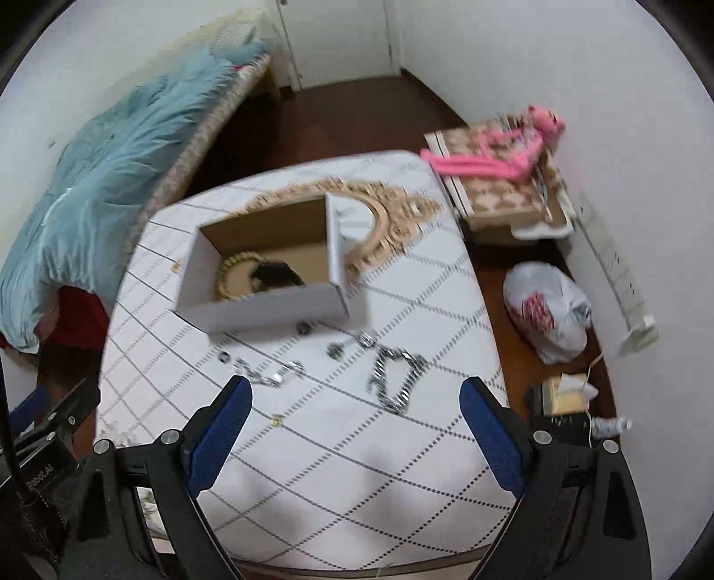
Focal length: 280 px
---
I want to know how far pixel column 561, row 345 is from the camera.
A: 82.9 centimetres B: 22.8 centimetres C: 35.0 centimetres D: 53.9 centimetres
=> D: 53.9 centimetres
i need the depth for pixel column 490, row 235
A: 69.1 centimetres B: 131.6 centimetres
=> A: 69.1 centimetres
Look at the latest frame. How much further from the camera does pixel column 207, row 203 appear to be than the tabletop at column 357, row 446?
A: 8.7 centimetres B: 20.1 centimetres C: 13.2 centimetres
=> B: 20.1 centimetres
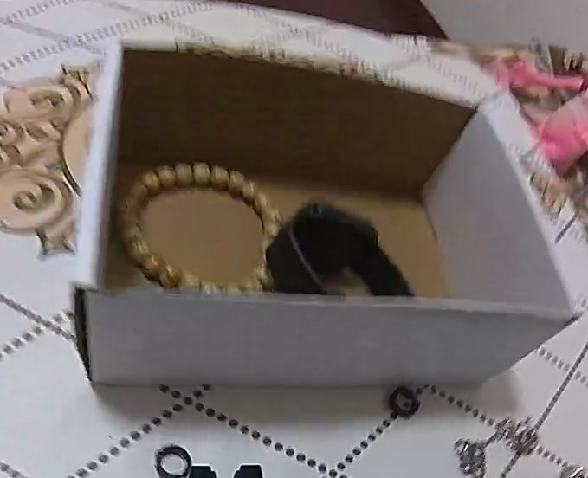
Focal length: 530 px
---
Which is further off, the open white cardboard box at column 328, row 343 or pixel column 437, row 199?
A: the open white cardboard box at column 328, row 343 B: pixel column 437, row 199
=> B: pixel column 437, row 199
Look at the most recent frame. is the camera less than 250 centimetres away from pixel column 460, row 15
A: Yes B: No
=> A: Yes
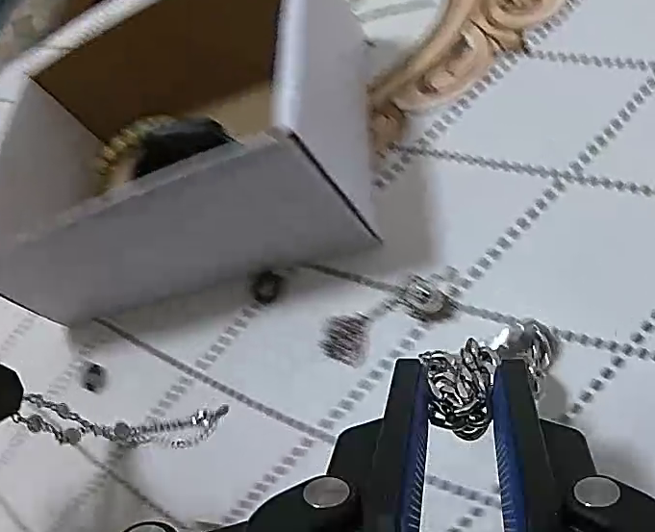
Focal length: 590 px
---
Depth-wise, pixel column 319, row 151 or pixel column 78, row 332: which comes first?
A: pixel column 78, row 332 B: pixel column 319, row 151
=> B: pixel column 319, row 151
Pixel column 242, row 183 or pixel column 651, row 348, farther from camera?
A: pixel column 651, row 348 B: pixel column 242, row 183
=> B: pixel column 242, row 183
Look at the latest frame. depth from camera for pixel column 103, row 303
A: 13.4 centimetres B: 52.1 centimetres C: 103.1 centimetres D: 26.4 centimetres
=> D: 26.4 centimetres
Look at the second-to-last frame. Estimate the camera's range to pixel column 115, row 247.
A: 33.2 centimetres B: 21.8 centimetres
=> B: 21.8 centimetres
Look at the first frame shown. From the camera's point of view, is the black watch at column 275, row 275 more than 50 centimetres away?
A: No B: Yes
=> A: No
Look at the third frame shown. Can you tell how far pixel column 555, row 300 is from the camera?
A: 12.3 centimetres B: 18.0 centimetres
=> B: 18.0 centimetres
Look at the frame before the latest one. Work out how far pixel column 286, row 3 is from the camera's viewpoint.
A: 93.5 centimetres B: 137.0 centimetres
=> B: 137.0 centimetres
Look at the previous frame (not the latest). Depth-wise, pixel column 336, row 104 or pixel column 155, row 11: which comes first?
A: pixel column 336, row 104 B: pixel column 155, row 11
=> A: pixel column 336, row 104
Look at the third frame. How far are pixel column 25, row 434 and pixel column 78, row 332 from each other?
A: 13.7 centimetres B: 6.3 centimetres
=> B: 6.3 centimetres
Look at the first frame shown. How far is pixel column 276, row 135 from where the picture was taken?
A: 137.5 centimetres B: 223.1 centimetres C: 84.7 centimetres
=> A: 137.5 centimetres
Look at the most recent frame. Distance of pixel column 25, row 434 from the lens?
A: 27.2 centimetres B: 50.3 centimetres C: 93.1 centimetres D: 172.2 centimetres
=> A: 27.2 centimetres
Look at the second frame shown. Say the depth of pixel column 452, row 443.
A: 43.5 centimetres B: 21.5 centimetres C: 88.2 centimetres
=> B: 21.5 centimetres
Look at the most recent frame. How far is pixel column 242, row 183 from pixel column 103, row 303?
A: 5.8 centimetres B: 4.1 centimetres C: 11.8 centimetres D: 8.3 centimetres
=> C: 11.8 centimetres
